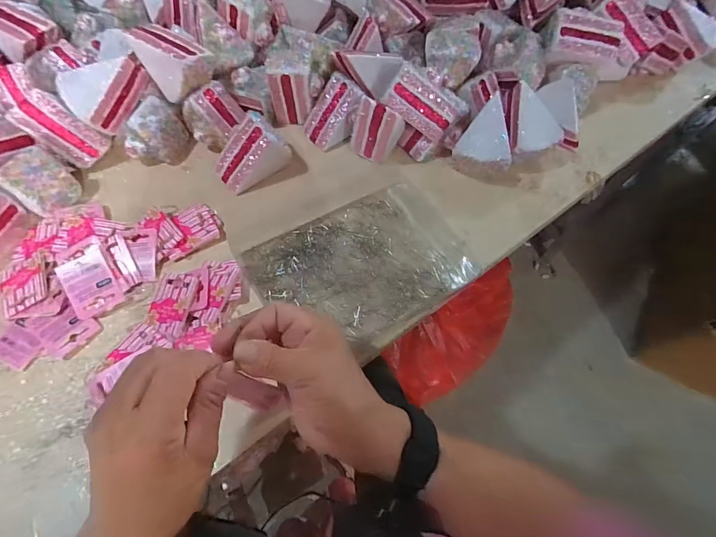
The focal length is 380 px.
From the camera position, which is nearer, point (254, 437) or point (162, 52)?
point (254, 437)

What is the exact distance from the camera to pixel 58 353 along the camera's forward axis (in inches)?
14.92

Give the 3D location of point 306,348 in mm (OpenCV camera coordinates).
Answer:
(-35, 54, 258)

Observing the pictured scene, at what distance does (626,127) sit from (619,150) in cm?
3.3

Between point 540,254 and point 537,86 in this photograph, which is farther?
point 540,254

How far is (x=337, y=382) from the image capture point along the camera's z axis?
0.247 metres

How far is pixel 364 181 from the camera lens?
19.54 inches

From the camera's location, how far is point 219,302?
15.45 inches

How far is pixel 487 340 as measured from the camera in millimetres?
1214

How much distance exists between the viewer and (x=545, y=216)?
49.6cm

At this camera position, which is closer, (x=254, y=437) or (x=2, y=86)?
(x=254, y=437)

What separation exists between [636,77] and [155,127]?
78.4 cm

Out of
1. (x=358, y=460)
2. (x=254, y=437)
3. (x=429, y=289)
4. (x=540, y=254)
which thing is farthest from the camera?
(x=540, y=254)

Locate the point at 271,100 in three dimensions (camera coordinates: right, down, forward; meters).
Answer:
(-0.116, -0.224, 0.504)

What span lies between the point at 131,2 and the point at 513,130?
24.22 inches

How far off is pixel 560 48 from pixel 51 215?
0.690 m

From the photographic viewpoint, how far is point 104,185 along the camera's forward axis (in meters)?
0.496

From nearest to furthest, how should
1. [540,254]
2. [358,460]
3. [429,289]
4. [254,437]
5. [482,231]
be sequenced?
[358,460], [254,437], [429,289], [482,231], [540,254]

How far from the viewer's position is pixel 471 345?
120.0 centimetres

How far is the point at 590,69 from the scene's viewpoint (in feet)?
1.781

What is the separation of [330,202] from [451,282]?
0.592 feet

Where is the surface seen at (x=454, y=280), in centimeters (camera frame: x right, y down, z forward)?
(11.0, 1.3, 43.1)

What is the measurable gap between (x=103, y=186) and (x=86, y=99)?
108mm
